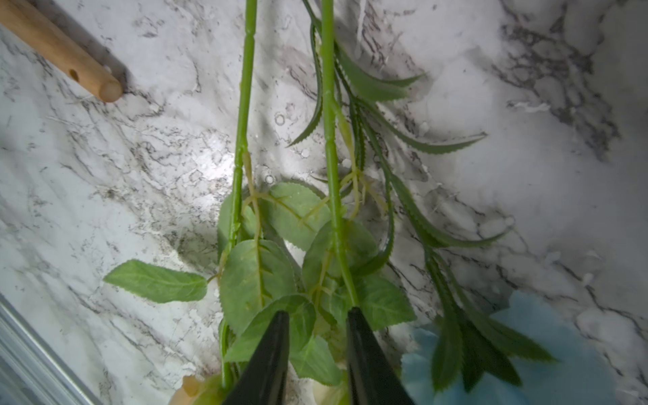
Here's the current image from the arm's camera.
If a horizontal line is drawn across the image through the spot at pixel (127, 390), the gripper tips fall above it.
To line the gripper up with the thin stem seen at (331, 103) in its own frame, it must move 8 cm up.
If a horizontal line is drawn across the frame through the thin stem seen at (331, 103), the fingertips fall below it.
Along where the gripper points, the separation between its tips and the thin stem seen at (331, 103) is 4 cm.
